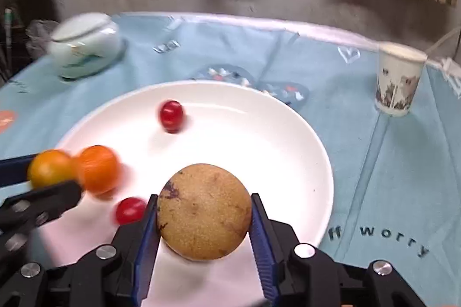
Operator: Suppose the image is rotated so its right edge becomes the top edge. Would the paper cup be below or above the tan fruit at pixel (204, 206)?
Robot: above
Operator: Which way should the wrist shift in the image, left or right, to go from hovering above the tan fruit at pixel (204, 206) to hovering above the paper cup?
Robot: right
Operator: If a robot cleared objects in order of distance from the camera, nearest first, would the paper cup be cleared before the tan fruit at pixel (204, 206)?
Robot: no
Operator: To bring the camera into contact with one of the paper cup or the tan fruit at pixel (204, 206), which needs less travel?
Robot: the tan fruit
